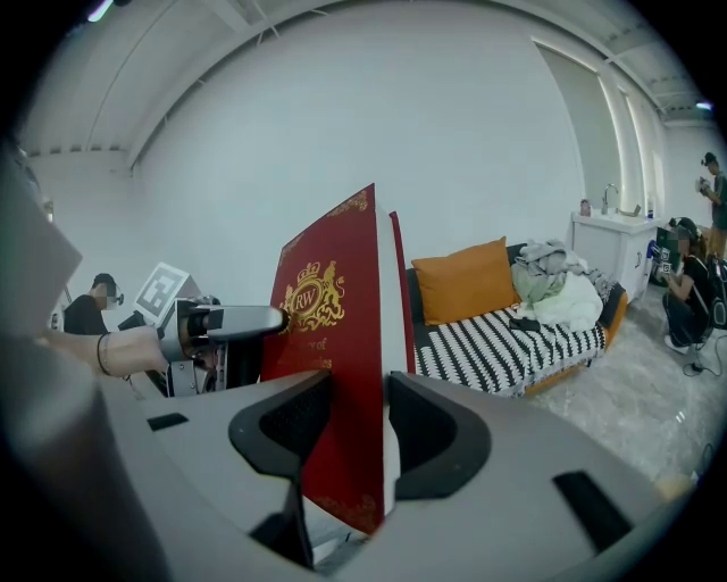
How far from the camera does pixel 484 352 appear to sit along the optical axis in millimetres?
616

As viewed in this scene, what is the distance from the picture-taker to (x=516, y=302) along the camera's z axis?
76.7cm

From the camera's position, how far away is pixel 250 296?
1224 millimetres

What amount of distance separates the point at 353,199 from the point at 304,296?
102mm

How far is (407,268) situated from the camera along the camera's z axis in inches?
39.81

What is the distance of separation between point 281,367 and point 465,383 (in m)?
0.661

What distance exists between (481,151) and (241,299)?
6.462ft

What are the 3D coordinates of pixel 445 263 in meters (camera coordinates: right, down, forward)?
(0.416, -0.136, 0.813)

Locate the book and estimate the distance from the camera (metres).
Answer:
(334, 363), 0.117 metres

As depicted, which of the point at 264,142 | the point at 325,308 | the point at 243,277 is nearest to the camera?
the point at 325,308

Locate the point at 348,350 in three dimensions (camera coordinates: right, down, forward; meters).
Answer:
(-0.011, 0.042, 0.115)

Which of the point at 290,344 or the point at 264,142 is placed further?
the point at 264,142

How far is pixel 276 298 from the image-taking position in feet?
0.556

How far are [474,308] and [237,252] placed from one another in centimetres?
159.0

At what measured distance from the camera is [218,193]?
3.074ft

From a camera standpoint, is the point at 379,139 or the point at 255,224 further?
the point at 255,224

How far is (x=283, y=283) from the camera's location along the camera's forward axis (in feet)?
0.561

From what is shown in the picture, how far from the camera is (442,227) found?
2.989ft
